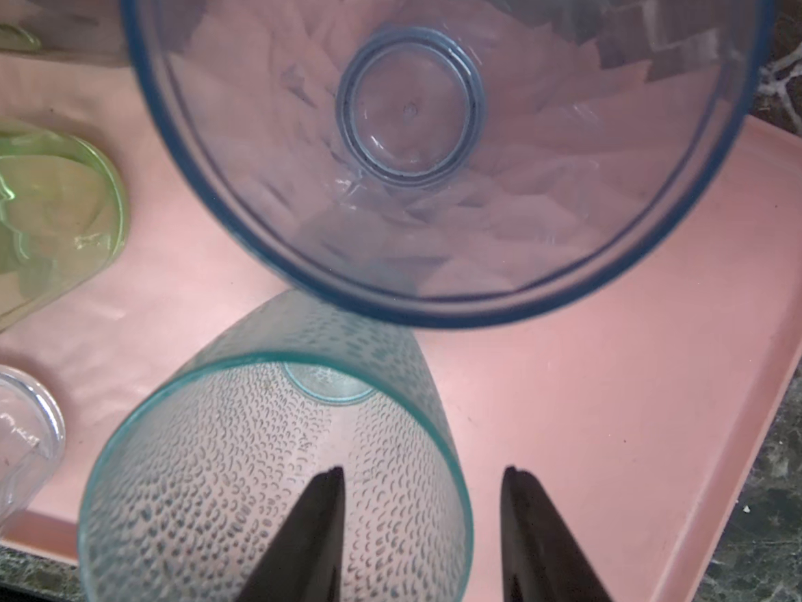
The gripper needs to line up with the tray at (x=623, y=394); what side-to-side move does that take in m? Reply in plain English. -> Estimate: 0.100 meters to the right.
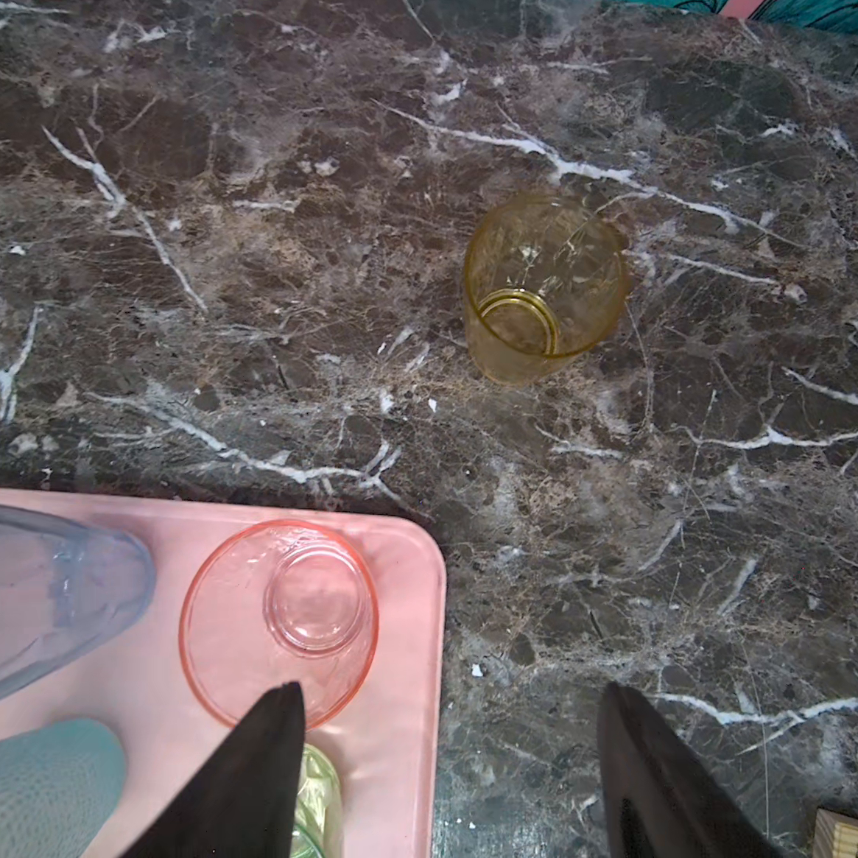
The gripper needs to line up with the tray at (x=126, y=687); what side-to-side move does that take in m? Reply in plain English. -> Estimate: 0.182 meters to the left.
